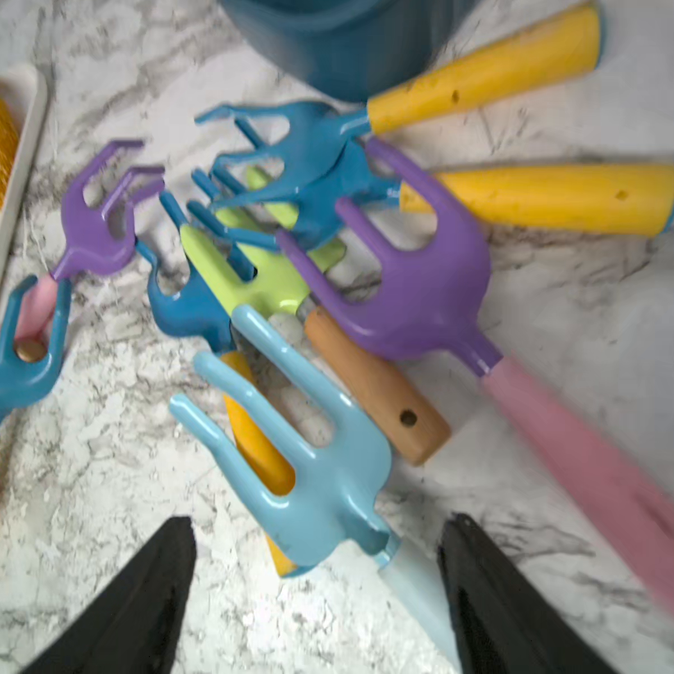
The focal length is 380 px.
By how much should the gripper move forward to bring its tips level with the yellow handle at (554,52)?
That'd be 13.8 centimetres.
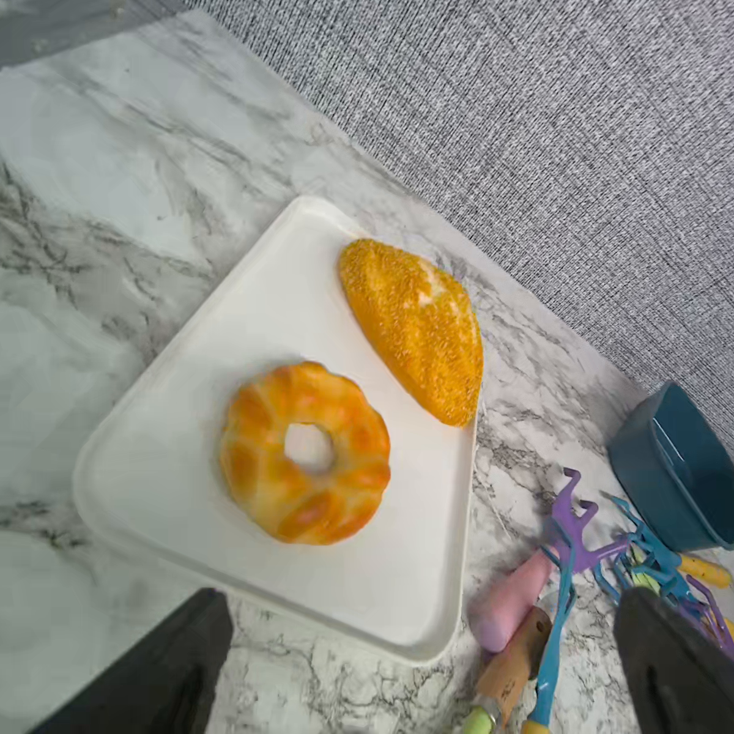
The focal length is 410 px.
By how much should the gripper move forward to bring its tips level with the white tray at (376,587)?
That'd be 10.1 centimetres.
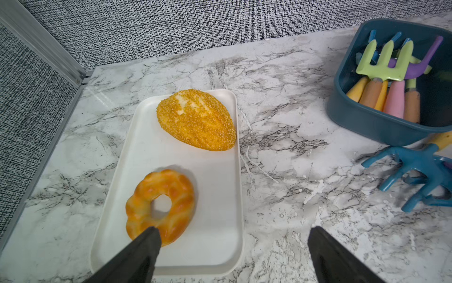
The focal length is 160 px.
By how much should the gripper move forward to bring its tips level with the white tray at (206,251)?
That'd be 6.8 centimetres.
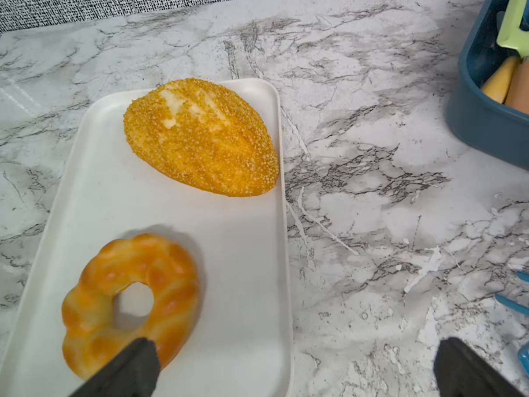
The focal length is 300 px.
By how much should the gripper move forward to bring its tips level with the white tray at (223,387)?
That'd be 6.5 centimetres.
